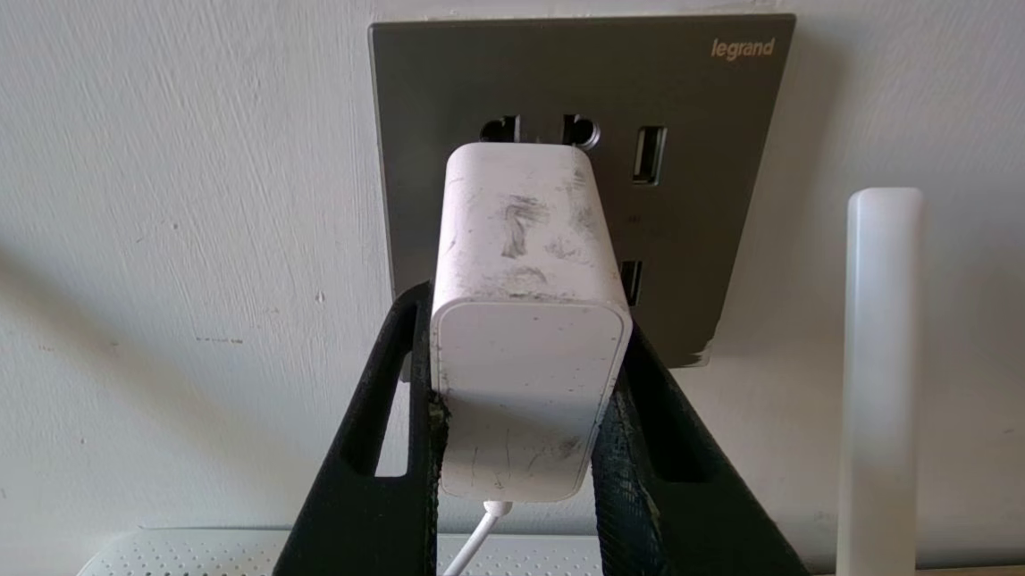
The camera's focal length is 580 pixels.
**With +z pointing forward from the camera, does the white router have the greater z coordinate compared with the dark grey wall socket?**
yes

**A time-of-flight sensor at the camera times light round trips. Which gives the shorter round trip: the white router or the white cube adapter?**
the white cube adapter

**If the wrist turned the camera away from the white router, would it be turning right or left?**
right

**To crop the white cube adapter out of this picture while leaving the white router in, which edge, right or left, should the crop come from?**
right

